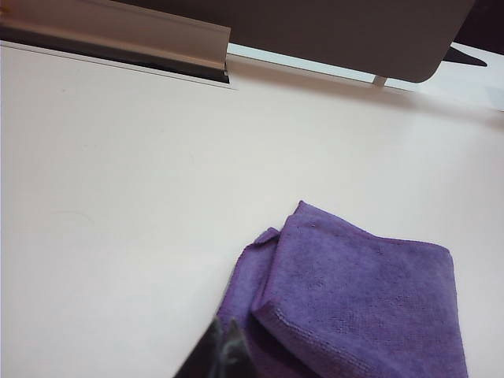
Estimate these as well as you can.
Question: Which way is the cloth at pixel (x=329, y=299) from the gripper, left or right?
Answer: right

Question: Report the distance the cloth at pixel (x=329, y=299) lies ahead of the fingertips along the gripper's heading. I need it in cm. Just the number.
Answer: 11

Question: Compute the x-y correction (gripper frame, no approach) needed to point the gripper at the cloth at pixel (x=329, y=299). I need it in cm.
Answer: right by 6, down by 10

